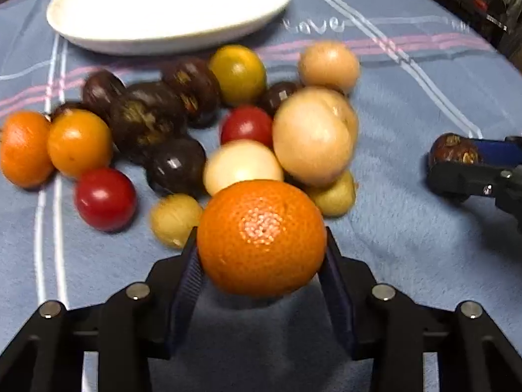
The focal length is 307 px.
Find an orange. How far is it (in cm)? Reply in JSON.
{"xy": [259, 238], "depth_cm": 9.0}
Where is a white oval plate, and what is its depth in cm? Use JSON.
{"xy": [180, 41], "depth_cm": 20.1}
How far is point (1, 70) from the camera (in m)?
0.21
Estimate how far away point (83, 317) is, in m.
0.07
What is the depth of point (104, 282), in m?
0.12
